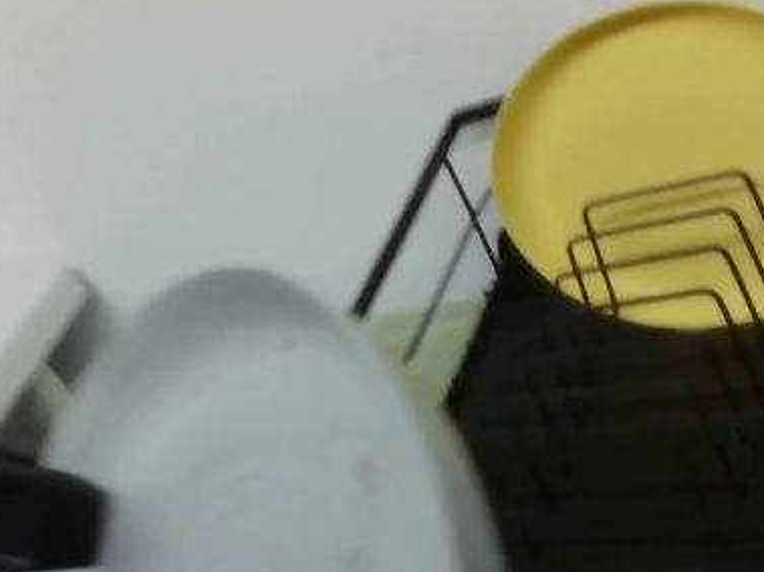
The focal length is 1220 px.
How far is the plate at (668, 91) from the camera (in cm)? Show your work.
True span ≈ 16.0 cm
Edges: (682, 3), (682, 327)
Apparent span = 327 − 3 = 324 px
Depth = focal length × true span / apparent span = 1220 × 16.0 / 324 = 60.2 cm
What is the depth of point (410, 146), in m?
0.777
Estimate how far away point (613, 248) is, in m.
0.639
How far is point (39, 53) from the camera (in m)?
0.834
